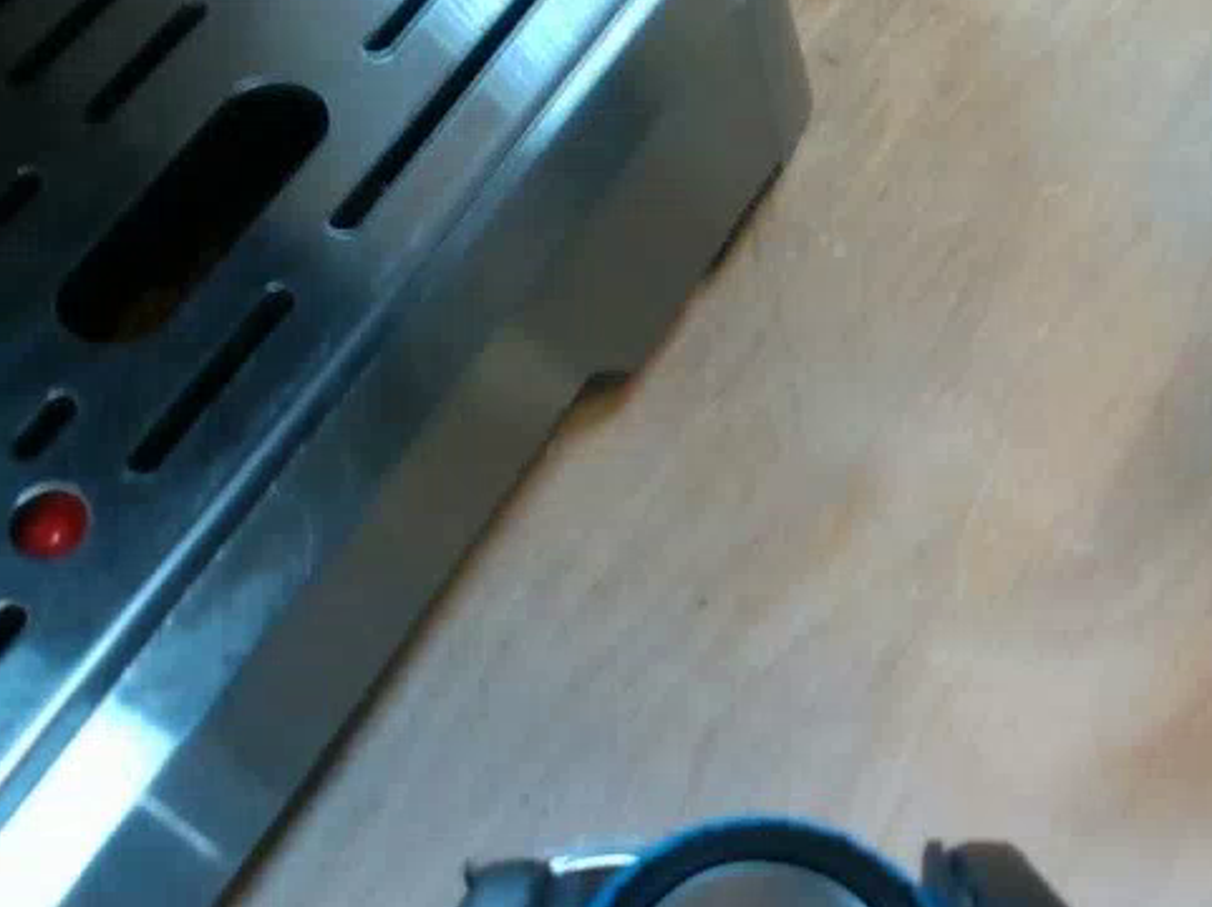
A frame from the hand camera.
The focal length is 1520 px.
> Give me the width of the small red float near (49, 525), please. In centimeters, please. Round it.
Something like 1 cm.
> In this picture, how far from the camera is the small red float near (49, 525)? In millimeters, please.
212 mm or so.
